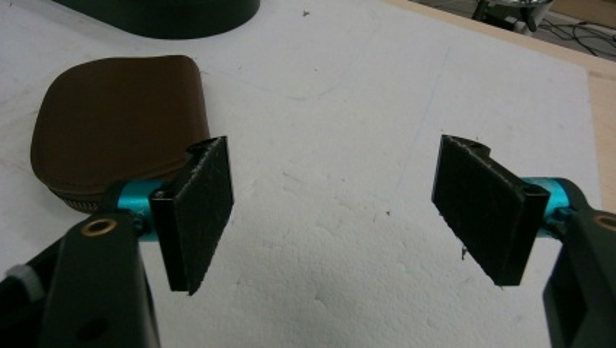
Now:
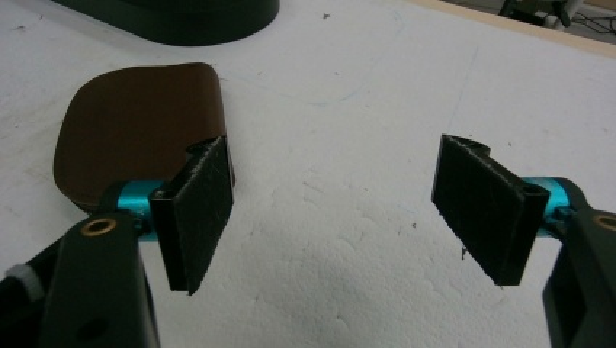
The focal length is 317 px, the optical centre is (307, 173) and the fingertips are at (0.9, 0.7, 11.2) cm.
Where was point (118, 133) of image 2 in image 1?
[98, 123]
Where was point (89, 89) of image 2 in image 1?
[65, 79]
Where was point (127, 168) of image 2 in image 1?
[107, 158]
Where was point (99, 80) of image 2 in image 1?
[76, 70]
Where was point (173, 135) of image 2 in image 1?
[155, 126]
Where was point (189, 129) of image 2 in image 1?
[172, 121]
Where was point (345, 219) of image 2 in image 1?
[323, 208]
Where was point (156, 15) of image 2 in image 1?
[134, 6]
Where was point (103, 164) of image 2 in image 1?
[83, 153]
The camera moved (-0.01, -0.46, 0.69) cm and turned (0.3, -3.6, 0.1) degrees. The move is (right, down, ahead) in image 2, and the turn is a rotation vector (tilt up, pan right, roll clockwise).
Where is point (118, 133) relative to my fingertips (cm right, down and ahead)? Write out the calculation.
In image 1: (98, 123)
Lens distortion: small
Corrected for the turn = (98, 123) rotated by (-0.3, 3.6, -0.1) degrees = (126, 127)
Disparity in x = 126 - 118 = 8 px, too small to triangulate
Depth by eye ≈ 16.7 cm
Right of the camera = (x - centre x) · depth / focal length = (118 - 307) · 16.7 / 317 = -10.0 cm
Down from the camera = (y - centre y) · depth / focal length = (133 - 173) · 16.7 / 317 = -2.1 cm
From the fingertips = (right, down, depth) - fingertips = (-10.0, -2.1, 16.7) - (0.9, 0.7, 11.2) = (-10.9, -2.8, 5.5) cm
If I closed now, would that point be between the fingertips? no
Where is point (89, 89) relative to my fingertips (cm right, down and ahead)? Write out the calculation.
In image 1: (65, 79)
Lens distortion: small
Corrected for the turn = (65, 79) rotated by (-0.3, 3.6, -0.1) degrees = (95, 85)
Disparity in x = 95 - 89 = 6 px, too small to triangulate
Depth by eye ≈ 18.9 cm
Right of the camera ≈ -13.2 cm
Down from the camera ≈ -5.1 cm
From the fingertips = (right, down, depth) - fingertips = (-13.2, -5.1, 18.9) - (0.9, 0.7, 11.2) = (-14.1, -5.8, 7.7) cm
If I closed now, would that point be between the fingertips? no
